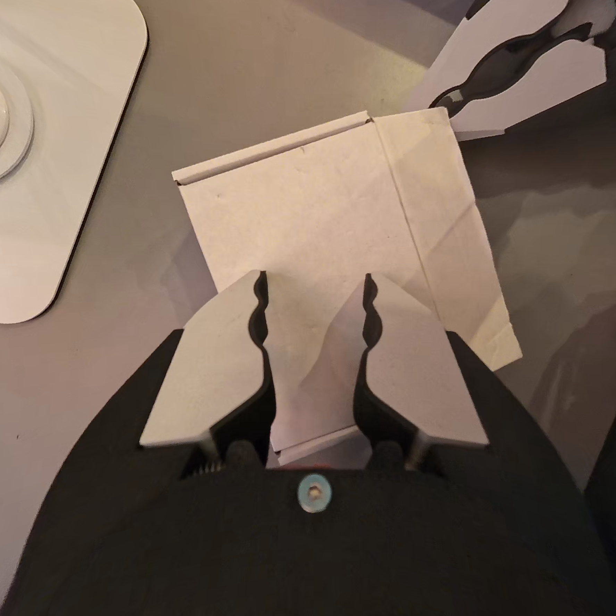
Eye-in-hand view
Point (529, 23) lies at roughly 12.1 cm from the camera.
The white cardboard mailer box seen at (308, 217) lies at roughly 14.1 cm from the camera.
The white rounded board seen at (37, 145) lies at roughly 18.1 cm from the camera.
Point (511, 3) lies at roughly 12.0 cm from the camera.
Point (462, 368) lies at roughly 7.7 cm from the camera.
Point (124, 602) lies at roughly 4.1 cm from the camera.
